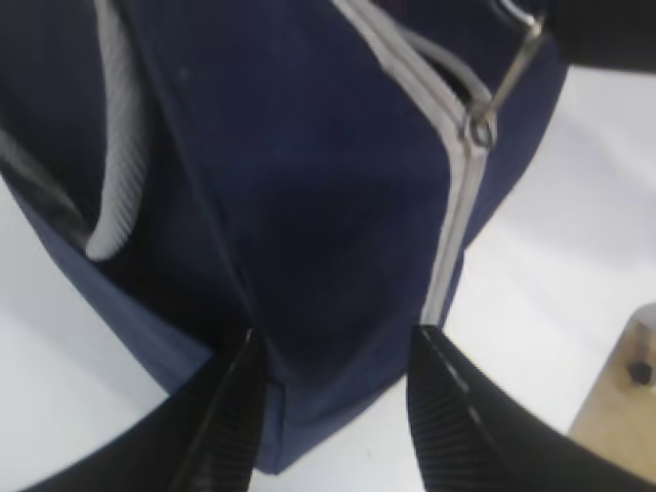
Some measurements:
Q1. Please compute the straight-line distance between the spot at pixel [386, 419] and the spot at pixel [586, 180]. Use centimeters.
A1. Somewhere around 27.5 cm.

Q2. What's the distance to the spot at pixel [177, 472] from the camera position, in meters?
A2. 0.064 m or so.

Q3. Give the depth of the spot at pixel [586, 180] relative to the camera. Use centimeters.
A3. It's roughly 44.0 cm from the lens.

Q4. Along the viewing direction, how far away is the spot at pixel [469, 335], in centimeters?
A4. The camera is 35.5 cm from the spot at pixel [469, 335].

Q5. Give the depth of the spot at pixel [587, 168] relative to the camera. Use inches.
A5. I'd say 17.5 in.

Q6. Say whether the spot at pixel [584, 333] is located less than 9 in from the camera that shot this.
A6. no

